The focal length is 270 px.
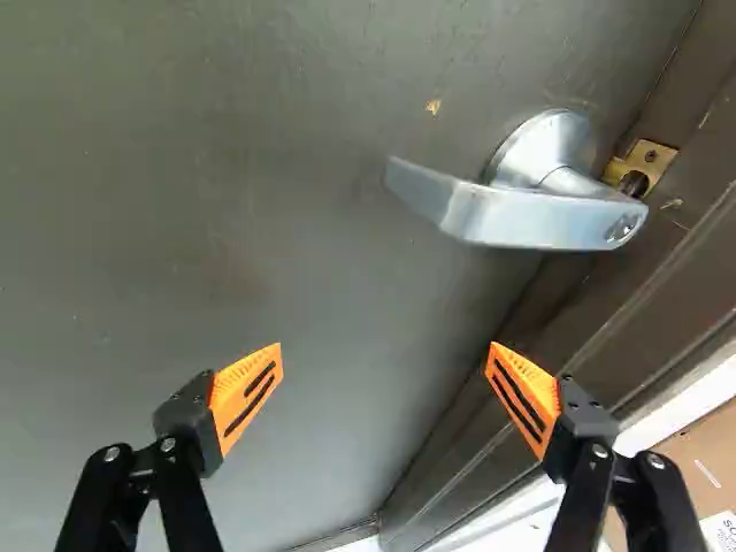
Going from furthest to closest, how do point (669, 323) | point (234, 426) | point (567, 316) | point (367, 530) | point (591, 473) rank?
point (367, 530) > point (567, 316) > point (669, 323) > point (234, 426) > point (591, 473)

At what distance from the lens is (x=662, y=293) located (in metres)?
0.17

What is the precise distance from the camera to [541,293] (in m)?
0.24

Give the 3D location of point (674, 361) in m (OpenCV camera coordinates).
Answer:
(0.193, 0.048, 0.174)

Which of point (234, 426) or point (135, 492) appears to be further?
point (234, 426)

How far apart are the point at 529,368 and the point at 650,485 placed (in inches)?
2.49

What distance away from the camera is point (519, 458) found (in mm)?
294

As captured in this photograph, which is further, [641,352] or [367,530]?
[367,530]

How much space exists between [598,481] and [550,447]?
0.03 meters

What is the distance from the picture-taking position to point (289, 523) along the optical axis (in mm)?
425

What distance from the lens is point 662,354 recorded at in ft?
0.58

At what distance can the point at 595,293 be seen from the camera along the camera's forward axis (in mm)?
209

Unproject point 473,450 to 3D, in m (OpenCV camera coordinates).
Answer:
(0.122, 0.210, 0.352)

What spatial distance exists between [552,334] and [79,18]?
1.033 ft

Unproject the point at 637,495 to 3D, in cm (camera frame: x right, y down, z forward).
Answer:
(9.6, 7.7, 9.8)

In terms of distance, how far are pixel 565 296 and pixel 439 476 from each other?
0.35 m

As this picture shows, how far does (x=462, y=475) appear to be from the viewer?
0.38 meters

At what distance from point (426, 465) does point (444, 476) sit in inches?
1.80

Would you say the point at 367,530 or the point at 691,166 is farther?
the point at 367,530

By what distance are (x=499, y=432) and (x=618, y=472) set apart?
0.23 m

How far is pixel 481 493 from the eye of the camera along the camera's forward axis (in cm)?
35.5

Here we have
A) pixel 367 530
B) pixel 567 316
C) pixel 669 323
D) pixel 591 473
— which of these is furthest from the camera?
pixel 367 530

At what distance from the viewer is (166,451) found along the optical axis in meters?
0.10
